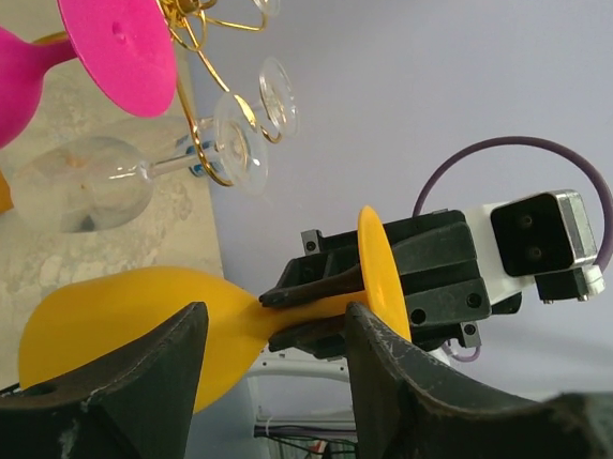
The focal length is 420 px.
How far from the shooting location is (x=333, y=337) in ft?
0.73

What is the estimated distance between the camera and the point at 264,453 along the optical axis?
0.92 metres

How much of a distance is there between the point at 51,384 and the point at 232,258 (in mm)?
852

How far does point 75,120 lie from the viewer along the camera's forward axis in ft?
1.87

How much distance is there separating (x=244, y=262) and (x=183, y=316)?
795 millimetres

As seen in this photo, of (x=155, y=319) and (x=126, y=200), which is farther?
(x=126, y=200)

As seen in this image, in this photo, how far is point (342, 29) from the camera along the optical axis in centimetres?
81.1

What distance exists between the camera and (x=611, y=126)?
2.303 ft

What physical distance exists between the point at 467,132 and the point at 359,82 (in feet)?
0.73

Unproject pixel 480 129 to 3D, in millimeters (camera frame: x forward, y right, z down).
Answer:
(757, 313, -179)

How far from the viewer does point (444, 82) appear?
0.77 meters

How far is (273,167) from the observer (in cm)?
87.4

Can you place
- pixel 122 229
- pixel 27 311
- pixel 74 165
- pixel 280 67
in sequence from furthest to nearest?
pixel 122 229
pixel 27 311
pixel 280 67
pixel 74 165

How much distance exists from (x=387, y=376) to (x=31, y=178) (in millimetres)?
289

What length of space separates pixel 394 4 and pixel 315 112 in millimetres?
242

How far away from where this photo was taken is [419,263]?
215mm

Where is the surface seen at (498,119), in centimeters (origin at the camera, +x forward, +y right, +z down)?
(74.7, 34.2, -19.6)

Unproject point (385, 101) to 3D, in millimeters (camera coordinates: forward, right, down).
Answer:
(800, 150, -244)

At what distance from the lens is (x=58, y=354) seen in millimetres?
180

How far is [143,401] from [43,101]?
0.57 metres

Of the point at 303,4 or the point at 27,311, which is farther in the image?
the point at 303,4

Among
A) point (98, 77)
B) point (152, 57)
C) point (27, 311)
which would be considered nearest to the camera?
point (98, 77)

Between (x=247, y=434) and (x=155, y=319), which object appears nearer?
(x=155, y=319)
